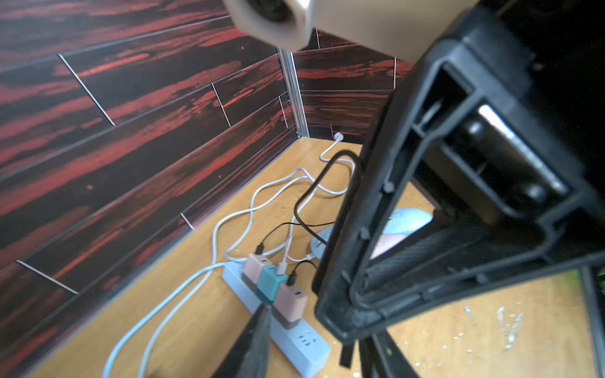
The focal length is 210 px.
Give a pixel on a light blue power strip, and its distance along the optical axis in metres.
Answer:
(304, 346), 0.274 metres

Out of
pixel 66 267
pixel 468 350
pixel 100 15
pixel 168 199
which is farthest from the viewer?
pixel 168 199

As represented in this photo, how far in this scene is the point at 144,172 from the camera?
45.1 centimetres

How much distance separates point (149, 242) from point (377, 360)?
58.3 centimetres

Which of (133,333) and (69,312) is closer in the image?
(133,333)

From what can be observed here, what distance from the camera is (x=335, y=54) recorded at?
23.93 inches

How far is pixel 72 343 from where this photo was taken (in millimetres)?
384

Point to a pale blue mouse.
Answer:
(409, 219)

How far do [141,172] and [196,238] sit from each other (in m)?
0.18

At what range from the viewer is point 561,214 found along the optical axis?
49 mm

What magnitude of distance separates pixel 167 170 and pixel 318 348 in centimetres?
46.4

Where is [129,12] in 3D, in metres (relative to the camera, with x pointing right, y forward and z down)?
(-0.326, 0.382, -0.302)

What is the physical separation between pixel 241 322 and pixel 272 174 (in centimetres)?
39.0

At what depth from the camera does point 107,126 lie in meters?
0.39

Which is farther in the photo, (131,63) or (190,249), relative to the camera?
(190,249)

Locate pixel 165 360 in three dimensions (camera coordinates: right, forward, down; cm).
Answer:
(-22.7, 33.2, 24.8)

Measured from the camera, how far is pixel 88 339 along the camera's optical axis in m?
0.38

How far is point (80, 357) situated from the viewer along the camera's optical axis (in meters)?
0.36

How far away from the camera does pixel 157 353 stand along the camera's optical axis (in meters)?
0.34

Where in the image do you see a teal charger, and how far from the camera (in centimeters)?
(270, 277), 31.2 centimeters
